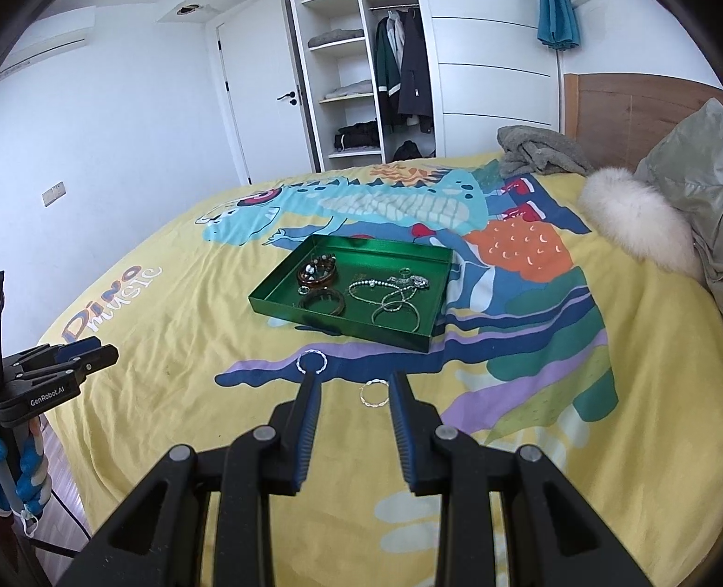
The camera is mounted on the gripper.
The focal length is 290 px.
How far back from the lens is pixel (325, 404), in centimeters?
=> 32.0 cm
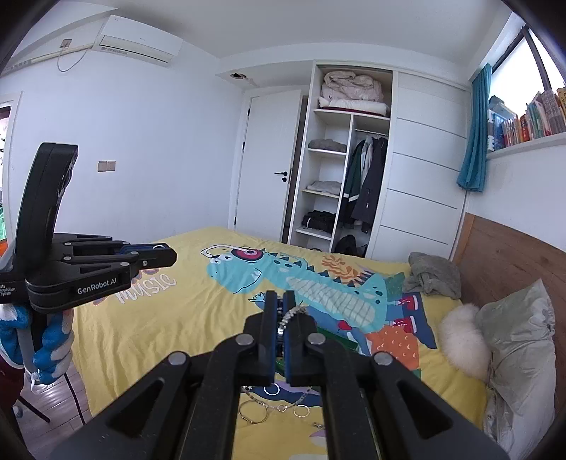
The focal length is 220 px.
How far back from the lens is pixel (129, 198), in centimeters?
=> 156.1 cm
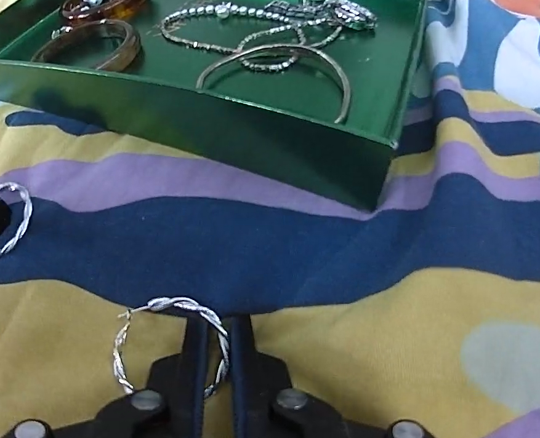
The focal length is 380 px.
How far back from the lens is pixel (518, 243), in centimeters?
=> 10.4 cm
